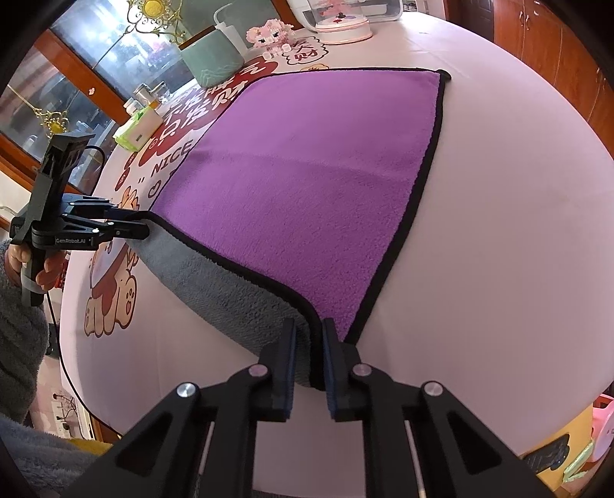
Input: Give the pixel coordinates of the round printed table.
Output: (499, 230)
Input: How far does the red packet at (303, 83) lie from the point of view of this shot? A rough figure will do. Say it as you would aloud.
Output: no red packet visible
